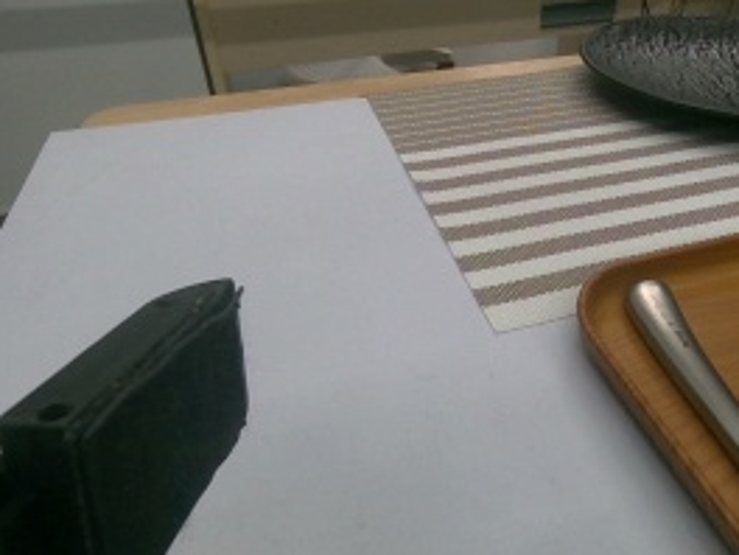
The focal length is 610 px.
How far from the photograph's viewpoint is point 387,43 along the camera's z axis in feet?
4.72

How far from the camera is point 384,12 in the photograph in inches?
54.81

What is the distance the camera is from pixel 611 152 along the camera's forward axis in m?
0.32

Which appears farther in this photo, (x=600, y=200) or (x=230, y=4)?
(x=230, y=4)

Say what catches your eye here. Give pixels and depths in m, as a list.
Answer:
- handle [684, 351]: 0.185 m

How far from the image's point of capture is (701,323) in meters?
0.20

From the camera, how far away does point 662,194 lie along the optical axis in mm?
276

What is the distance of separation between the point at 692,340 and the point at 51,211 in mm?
289

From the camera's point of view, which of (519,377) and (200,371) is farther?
(519,377)

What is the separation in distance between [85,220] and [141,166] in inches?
2.13

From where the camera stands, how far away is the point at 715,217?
25.8 cm

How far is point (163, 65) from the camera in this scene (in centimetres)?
132.7

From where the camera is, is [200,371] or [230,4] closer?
[200,371]

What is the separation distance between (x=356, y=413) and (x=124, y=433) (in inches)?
5.05

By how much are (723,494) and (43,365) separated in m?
0.22

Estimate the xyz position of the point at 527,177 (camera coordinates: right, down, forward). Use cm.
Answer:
(8.1, -5.0, 30.0)

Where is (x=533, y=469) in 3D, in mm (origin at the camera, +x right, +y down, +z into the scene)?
(46, 54, 167)

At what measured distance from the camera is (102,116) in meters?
0.47
